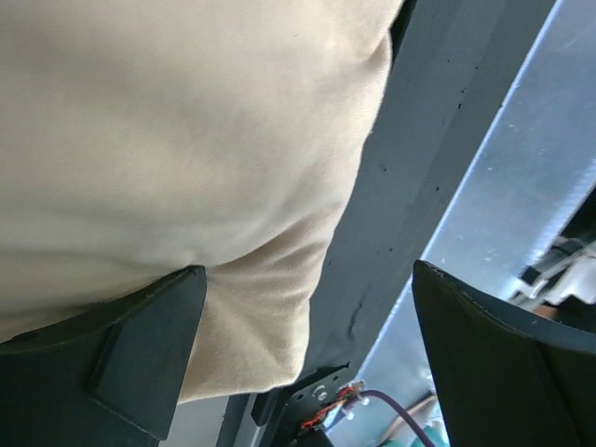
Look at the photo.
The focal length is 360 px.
Prompt: Give me the range from the camera to the point at column 513, row 358.
a. 2.9in
b. 6.1in
Response: a

Prompt: what depth is the point at column 29, row 251 at
a. 3.8in
b. 2.5in
Response: a

Prompt: The point at column 481, row 158 — depth?
a. 10.4in
b. 6.0in
Response: a

Prompt: How much farther from the camera is the point at column 395, row 362 than the point at column 519, row 343?
a. 23.6in
b. 14.5in
c. 38.5in
d. 62.6in
Response: b

Prompt: Which is closer to the camera if you compare the point at column 536, row 275 and the point at column 417, row 258?
a. the point at column 536, row 275
b. the point at column 417, row 258
Response: b

Prompt: In the actual world, the point at column 519, row 343 is how far from the point at column 417, row 258?
a. 25.8in
b. 9.0in
c. 15.3in
Response: b

